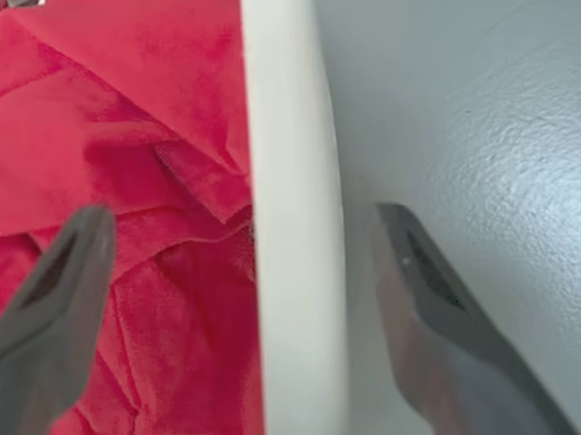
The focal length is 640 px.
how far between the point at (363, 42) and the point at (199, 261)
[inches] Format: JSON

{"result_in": 3.8}

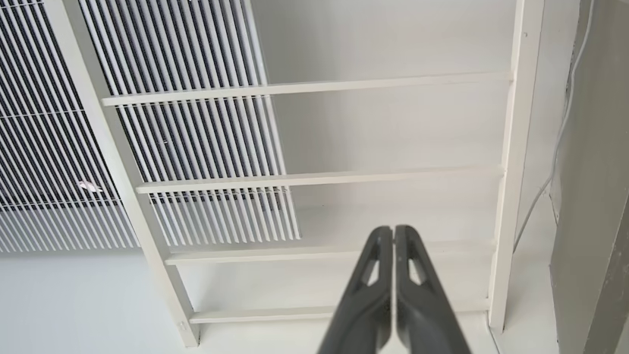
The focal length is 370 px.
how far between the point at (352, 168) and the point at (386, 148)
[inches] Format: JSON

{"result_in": 4.5}

